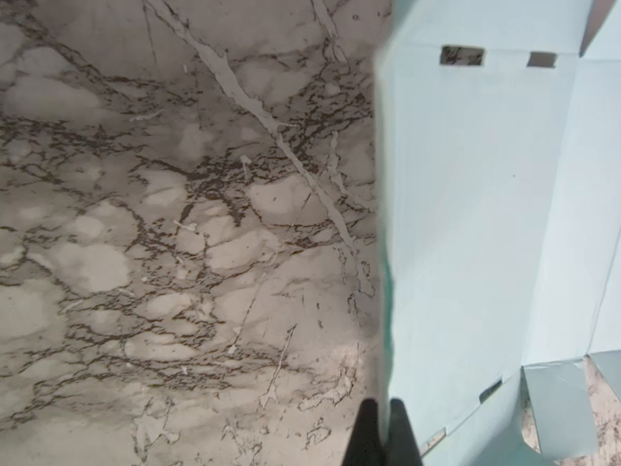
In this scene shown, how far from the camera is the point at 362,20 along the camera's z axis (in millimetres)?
149

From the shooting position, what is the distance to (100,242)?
179mm

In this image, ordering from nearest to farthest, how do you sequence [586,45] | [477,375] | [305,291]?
[586,45]
[477,375]
[305,291]

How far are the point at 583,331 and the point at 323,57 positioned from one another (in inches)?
7.23

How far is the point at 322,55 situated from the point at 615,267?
17.1 cm

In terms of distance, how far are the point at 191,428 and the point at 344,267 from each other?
0.111m

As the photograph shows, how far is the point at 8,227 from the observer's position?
0.180 m

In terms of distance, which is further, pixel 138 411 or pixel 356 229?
pixel 138 411

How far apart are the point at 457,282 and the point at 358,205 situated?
0.198 feet

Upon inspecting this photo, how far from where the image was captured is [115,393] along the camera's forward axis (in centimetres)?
19.7

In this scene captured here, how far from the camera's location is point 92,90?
164mm

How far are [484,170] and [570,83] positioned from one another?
1.99 inches

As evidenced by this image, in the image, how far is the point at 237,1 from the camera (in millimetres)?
151

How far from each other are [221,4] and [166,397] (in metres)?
0.172

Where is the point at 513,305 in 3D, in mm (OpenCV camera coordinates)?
(93, 31, 149)

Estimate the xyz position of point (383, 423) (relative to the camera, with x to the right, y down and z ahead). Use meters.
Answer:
(0.018, 0.041, 0.082)

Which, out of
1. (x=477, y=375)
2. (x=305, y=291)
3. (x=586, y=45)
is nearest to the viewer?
(x=586, y=45)

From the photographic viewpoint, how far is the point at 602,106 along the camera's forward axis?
12.3 cm

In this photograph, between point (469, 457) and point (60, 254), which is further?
point (60, 254)

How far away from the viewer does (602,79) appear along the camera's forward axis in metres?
0.119

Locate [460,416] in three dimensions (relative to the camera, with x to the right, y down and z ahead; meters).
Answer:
(0.067, 0.076, 0.150)

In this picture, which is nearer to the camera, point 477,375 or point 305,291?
point 477,375

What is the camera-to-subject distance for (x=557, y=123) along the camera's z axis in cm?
12.2
